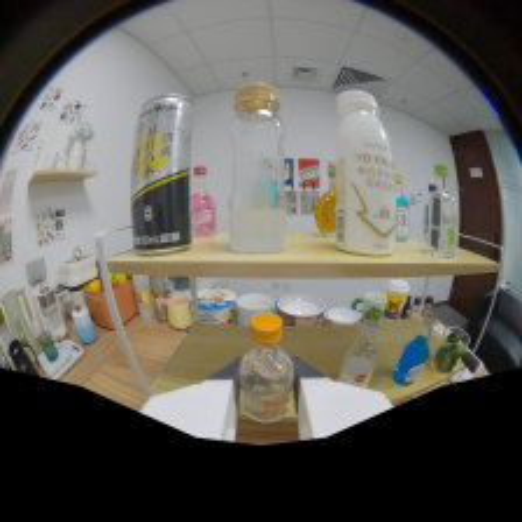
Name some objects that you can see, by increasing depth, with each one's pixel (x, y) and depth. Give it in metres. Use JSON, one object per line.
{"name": "white yogurt bottle", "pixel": [364, 164], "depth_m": 0.123}
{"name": "black and silver can", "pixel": [161, 154], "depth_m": 0.129}
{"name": "glass bottle with gold cap", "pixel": [257, 203], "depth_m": 0.141}
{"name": "blue bottle", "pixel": [413, 357], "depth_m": 0.167}
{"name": "blue bottle", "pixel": [401, 206], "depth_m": 0.220}
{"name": "yellow glass bottle", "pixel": [325, 213], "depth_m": 0.245}
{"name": "pink bottle", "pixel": [203, 210], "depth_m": 0.250}
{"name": "orange storage basket", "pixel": [124, 294], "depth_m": 0.579}
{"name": "green glass mug", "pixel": [371, 306], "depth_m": 0.586}
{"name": "white bowl", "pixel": [334, 315], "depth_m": 0.607}
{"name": "white bowl", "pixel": [294, 308], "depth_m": 0.611}

